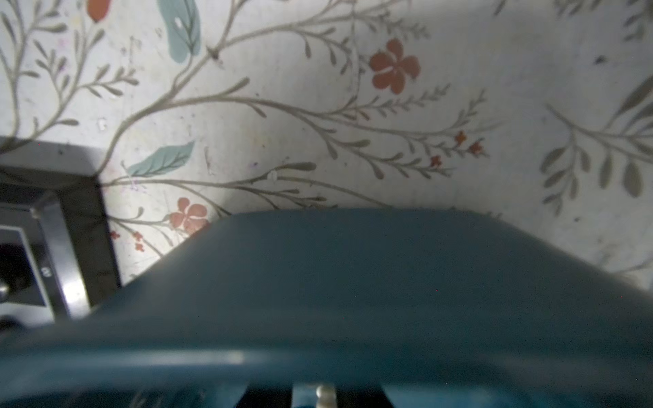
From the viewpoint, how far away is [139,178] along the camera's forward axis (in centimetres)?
8.7

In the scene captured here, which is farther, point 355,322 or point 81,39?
point 81,39

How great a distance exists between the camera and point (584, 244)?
0.089 m

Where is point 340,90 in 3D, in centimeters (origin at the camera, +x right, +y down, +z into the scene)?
(0.8, -3.3, 7.5)

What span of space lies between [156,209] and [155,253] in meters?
0.019

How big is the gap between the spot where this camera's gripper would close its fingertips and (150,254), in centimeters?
7.4

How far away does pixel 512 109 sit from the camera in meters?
0.074

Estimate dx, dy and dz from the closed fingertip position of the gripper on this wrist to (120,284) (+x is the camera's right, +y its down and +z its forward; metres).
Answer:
(-0.086, -0.014, 0.008)

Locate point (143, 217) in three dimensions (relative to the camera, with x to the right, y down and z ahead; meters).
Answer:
(-0.069, 0.007, 0.092)

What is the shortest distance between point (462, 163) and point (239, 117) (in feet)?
0.260

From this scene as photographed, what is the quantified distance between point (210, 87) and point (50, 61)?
0.174 feet

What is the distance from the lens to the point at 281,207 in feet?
0.292

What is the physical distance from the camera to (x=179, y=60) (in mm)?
74

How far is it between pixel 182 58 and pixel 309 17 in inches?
1.65

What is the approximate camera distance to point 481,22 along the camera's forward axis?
6.7 cm

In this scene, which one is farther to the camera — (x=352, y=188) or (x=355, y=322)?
(x=352, y=188)

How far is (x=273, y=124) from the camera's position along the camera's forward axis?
0.259 feet

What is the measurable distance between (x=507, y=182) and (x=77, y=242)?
15.7 centimetres

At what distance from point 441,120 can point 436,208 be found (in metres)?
0.030

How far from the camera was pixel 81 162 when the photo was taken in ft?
0.282

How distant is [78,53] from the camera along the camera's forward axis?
74 millimetres

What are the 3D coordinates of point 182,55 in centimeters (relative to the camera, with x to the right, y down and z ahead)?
(-4.2, -4.3, 7.3)

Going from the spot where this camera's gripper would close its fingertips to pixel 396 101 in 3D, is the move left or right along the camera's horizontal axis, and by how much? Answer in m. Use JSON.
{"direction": "right", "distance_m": 0.028}

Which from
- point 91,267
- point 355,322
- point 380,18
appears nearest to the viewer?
point 355,322

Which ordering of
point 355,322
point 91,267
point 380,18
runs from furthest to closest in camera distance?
point 91,267, point 380,18, point 355,322
